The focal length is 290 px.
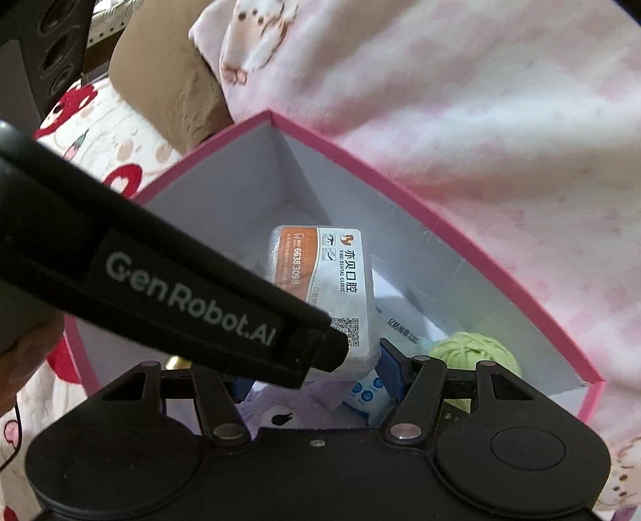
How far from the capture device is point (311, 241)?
14.9 centimetres

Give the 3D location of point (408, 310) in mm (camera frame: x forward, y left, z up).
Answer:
(214, -68, -25)

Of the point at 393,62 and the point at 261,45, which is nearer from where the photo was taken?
the point at 393,62

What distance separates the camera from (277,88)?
189 millimetres

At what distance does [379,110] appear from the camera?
0.16 m

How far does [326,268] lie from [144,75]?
459 millimetres

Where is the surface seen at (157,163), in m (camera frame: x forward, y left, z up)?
(0.321, 0.202, 0.144)

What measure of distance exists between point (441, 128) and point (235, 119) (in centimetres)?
19.4

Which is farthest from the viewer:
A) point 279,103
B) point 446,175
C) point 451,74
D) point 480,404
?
point 279,103

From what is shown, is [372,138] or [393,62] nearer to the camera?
[393,62]

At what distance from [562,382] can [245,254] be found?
10.32 inches

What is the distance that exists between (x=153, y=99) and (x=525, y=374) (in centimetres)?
50.8

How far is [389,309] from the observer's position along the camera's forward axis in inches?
8.51

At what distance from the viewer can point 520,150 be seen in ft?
0.37

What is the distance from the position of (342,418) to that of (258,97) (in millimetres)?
247

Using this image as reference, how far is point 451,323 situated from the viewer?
184 millimetres

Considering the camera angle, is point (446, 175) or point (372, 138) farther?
point (372, 138)

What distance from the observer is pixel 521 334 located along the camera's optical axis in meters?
0.14

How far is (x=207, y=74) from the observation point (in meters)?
0.25

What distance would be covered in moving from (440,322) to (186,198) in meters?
0.20

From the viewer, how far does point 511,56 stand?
9.1 cm

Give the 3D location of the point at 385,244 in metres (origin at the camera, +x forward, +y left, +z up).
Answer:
(0.197, -0.046, 0.022)

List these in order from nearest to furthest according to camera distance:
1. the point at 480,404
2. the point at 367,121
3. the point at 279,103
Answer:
the point at 480,404
the point at 367,121
the point at 279,103
